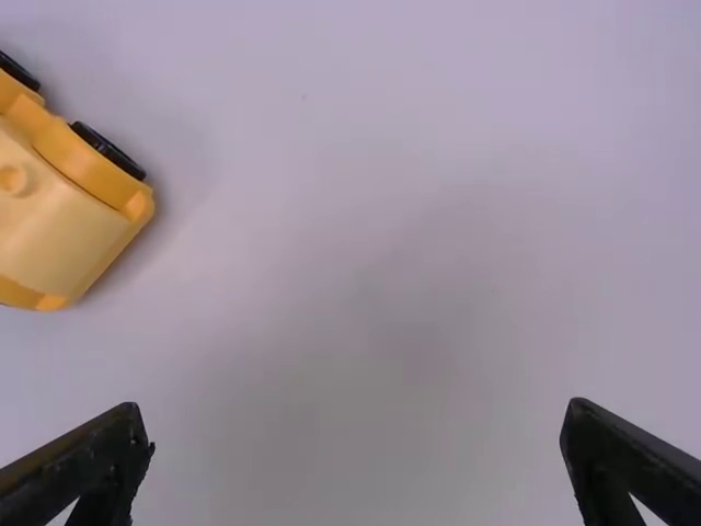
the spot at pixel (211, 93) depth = 16.2 centimeters.
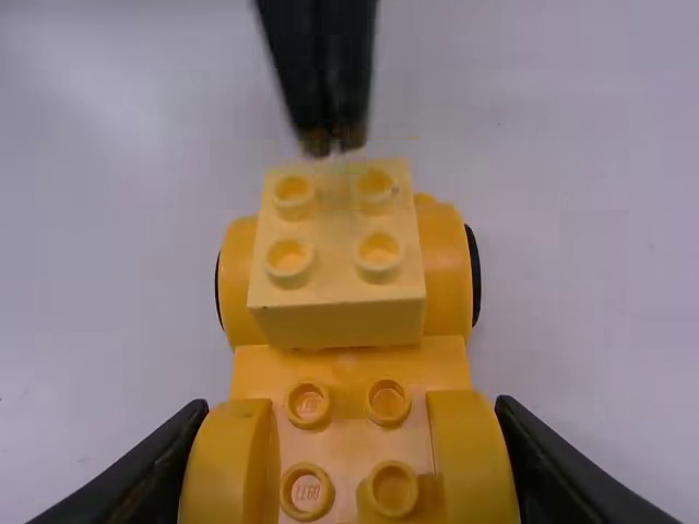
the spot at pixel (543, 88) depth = 16.3 centimeters.
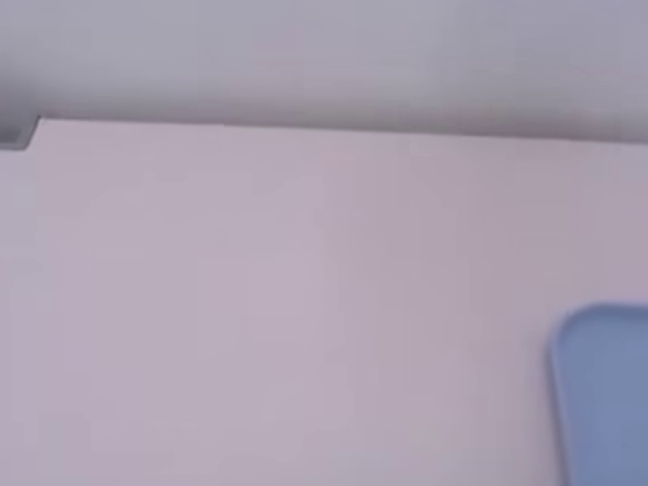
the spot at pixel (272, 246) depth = 39.0 centimeters.
